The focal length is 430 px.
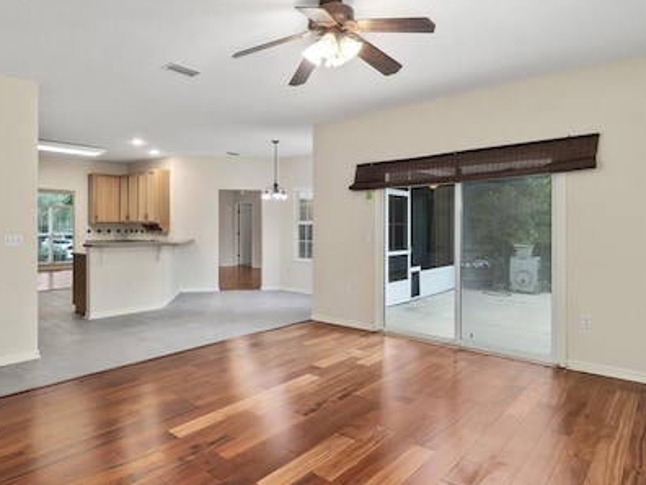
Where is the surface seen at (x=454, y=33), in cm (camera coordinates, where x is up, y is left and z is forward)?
(156, -94, 338)

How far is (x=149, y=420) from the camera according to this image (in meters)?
2.79

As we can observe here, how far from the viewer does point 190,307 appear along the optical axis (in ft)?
22.3

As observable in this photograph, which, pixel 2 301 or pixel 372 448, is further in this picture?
pixel 2 301

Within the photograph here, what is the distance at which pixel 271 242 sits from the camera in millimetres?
9045

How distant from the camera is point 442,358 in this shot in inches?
181

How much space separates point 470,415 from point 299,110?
3.77m

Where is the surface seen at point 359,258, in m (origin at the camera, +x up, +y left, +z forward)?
(-0.21, -0.43, 5.78)

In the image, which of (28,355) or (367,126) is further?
(367,126)

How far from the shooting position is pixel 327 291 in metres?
6.11

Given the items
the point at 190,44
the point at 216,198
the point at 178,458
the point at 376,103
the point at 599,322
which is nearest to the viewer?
the point at 178,458

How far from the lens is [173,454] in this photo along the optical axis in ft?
7.90

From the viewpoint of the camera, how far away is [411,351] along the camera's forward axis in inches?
189

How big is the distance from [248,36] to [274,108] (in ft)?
6.64

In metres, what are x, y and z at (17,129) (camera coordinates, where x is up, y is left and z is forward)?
(1.09, 2.95, 3.68)

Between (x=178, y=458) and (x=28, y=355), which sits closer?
(x=178, y=458)

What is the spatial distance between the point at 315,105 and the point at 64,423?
412 centimetres

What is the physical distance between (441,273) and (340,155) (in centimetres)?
200

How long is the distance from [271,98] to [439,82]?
1.75 metres

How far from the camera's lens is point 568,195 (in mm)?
4442

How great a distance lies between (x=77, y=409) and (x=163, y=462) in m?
1.03

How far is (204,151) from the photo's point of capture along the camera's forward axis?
796cm

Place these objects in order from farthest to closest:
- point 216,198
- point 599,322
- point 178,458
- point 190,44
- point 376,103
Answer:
point 216,198, point 376,103, point 599,322, point 190,44, point 178,458
